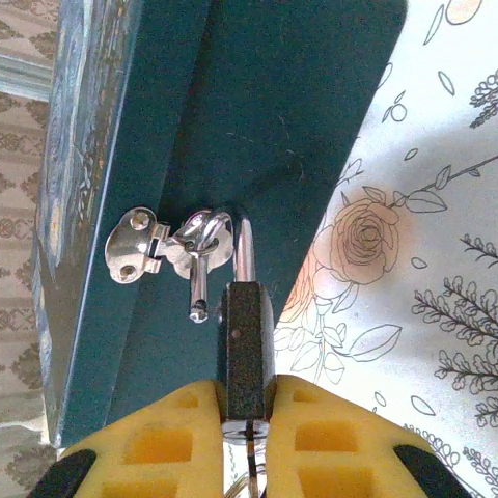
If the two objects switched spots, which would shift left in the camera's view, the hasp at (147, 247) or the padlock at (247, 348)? the padlock
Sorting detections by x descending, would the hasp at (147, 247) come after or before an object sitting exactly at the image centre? after
